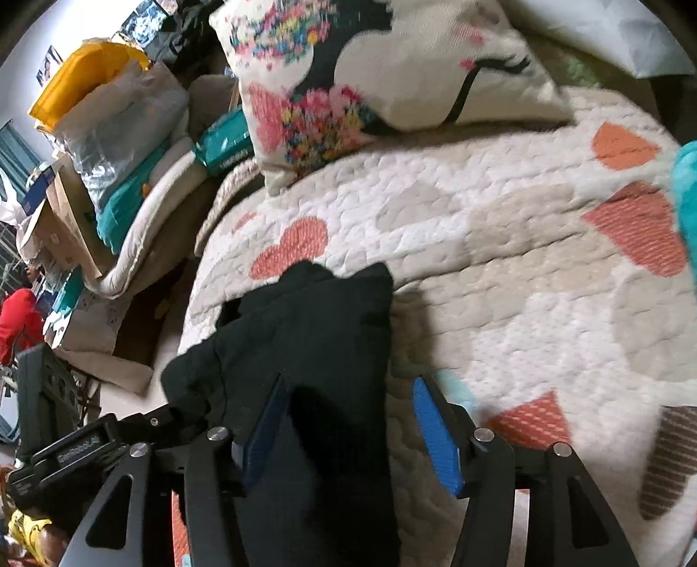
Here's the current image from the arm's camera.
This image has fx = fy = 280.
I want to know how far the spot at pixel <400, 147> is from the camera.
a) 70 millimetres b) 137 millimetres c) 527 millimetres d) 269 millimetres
d)
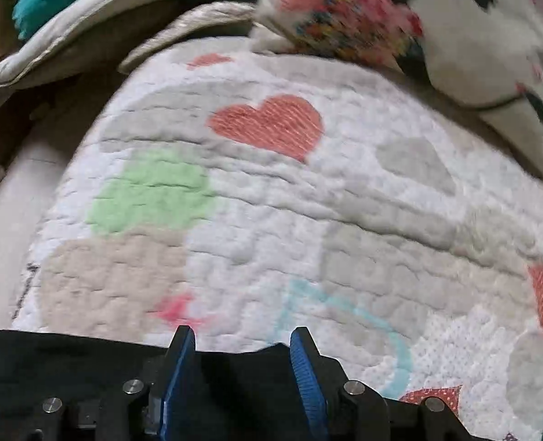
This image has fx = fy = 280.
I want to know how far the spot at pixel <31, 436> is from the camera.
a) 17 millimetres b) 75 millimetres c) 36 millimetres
c)
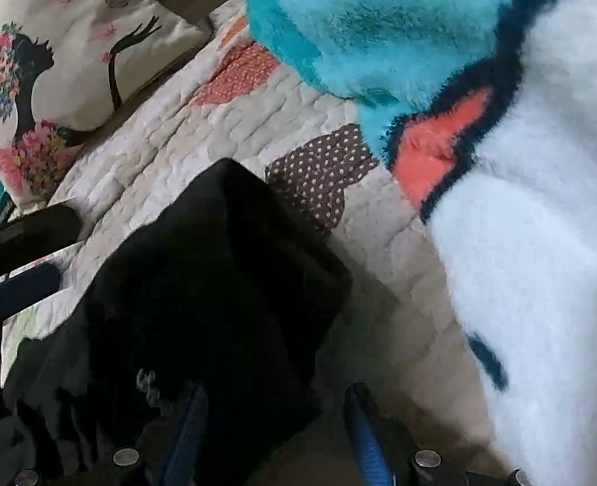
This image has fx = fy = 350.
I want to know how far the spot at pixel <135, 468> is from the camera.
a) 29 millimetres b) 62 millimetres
b)
